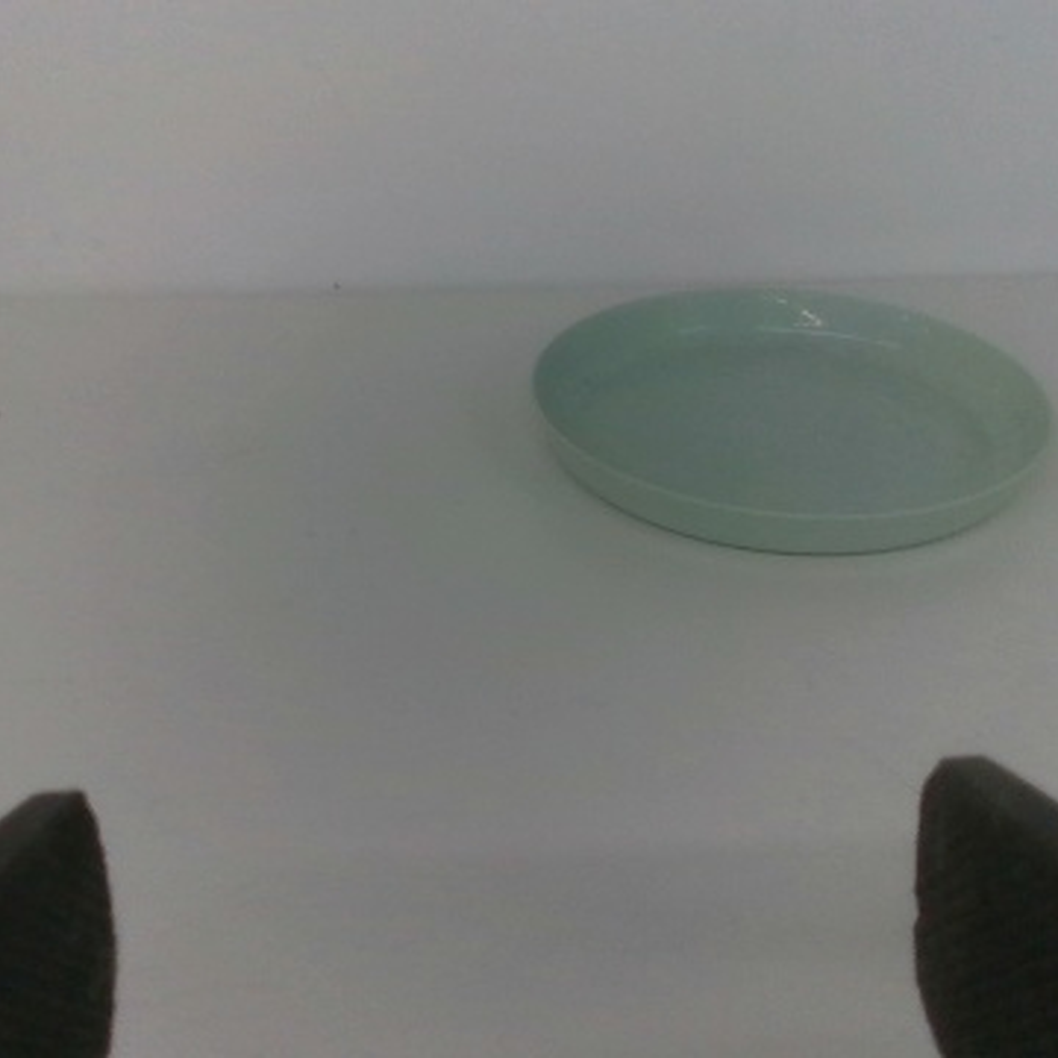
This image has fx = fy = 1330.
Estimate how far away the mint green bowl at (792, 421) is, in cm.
47.7
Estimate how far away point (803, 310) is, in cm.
56.7
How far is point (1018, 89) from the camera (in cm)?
58.9
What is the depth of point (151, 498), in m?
0.471
